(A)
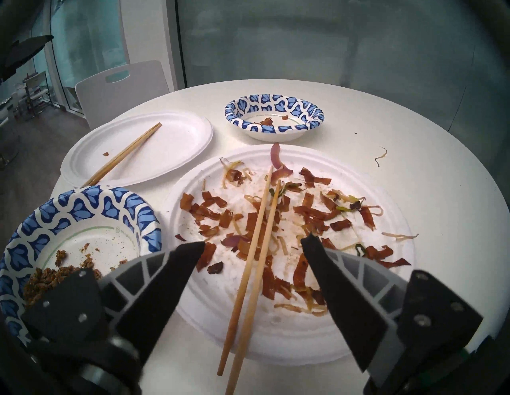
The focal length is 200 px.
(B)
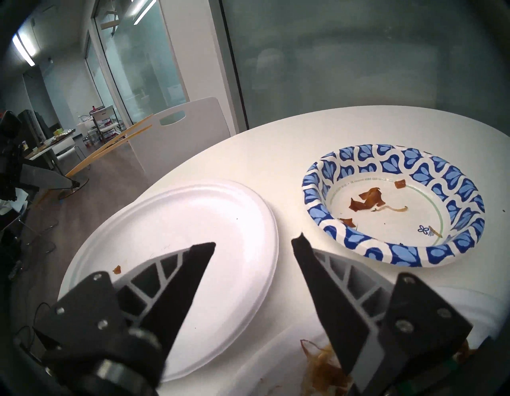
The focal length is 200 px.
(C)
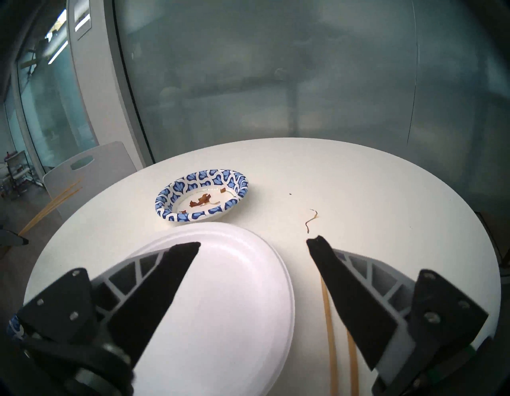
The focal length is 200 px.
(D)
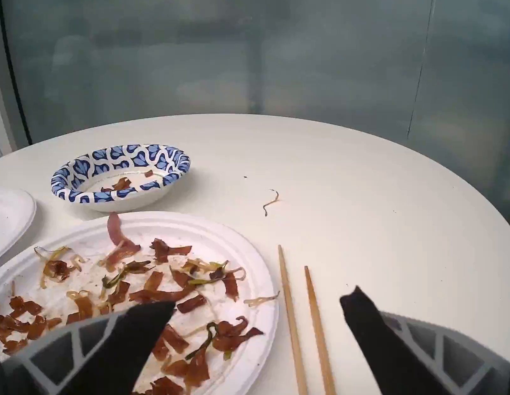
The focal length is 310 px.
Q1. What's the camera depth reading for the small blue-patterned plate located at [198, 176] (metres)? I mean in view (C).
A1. Close to 0.442 m.

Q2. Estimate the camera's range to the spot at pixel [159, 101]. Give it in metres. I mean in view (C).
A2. Maybe 0.993 m.

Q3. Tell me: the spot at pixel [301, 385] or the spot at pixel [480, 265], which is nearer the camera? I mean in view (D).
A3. The spot at pixel [301, 385] is the nearer one.

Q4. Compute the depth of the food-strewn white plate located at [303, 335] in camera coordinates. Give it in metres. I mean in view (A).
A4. About 0.116 m from the camera.

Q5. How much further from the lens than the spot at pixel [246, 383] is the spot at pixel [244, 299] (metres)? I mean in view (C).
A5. 0.074 m, approximately.

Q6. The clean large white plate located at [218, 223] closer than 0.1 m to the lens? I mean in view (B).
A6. no

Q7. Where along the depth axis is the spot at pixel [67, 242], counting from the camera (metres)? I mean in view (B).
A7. About 1.581 m.

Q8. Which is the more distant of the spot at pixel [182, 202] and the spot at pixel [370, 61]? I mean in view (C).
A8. The farther one is the spot at pixel [370, 61].

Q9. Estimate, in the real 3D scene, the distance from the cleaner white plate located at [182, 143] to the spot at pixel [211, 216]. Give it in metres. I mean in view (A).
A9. 0.186 m

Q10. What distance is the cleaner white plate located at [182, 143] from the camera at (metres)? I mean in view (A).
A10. It's about 0.335 m away.

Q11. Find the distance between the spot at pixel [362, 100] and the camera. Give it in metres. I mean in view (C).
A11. Its depth is about 0.647 m.

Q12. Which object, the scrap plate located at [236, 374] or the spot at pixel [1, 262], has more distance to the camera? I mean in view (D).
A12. The more distant is the spot at pixel [1, 262].

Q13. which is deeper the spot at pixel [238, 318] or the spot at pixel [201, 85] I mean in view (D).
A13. The more distant is the spot at pixel [201, 85].

